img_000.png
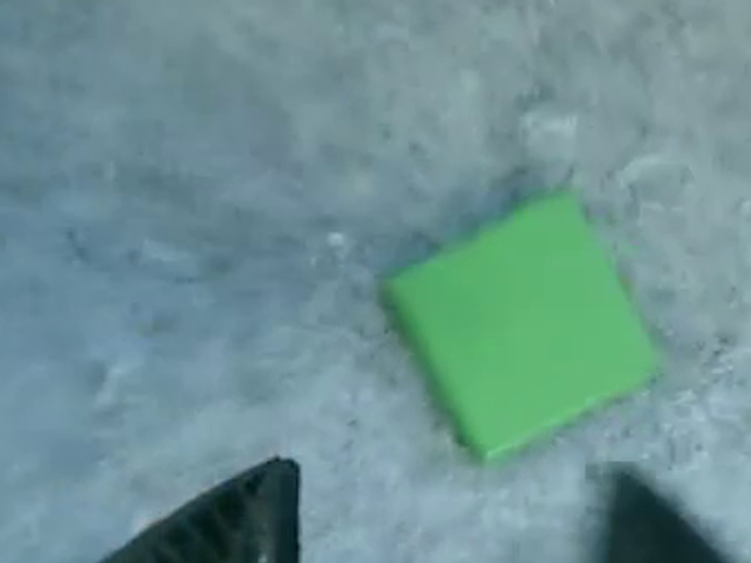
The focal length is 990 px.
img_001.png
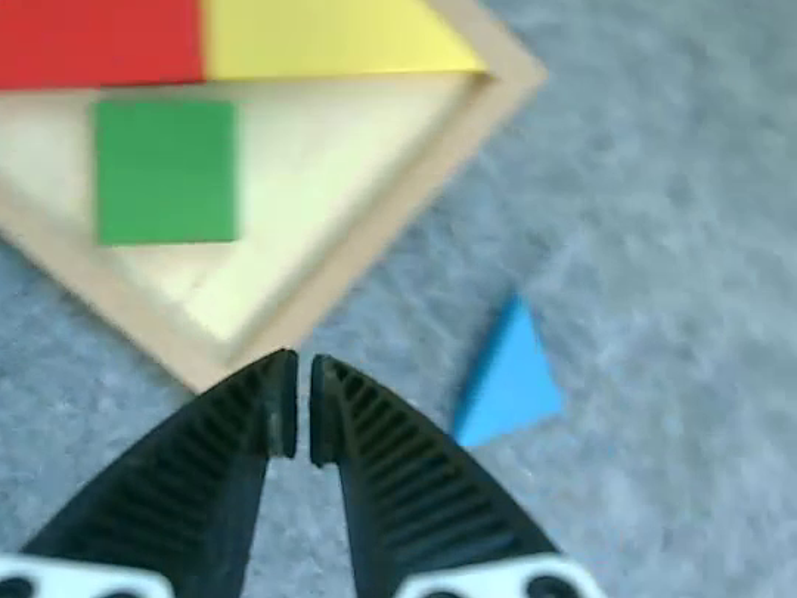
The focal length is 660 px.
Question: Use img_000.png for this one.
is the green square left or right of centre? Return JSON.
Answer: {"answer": "right"}

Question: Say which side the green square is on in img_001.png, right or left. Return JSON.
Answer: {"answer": "left"}

